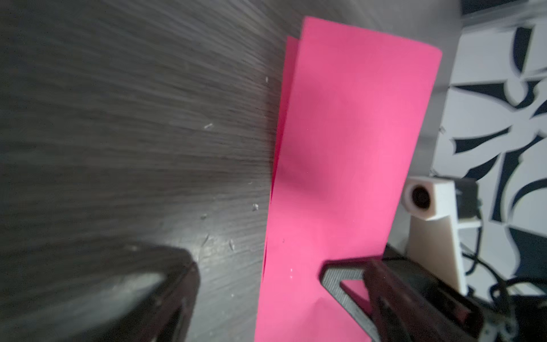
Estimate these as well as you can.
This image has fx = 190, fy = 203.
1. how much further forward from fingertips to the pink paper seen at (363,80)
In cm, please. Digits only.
5.8
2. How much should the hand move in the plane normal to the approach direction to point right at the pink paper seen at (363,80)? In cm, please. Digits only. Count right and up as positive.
5.0, 7.9
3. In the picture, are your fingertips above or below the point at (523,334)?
Above.
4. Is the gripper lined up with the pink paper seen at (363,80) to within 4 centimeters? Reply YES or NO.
NO.
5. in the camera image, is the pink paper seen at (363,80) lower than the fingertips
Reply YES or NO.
NO.
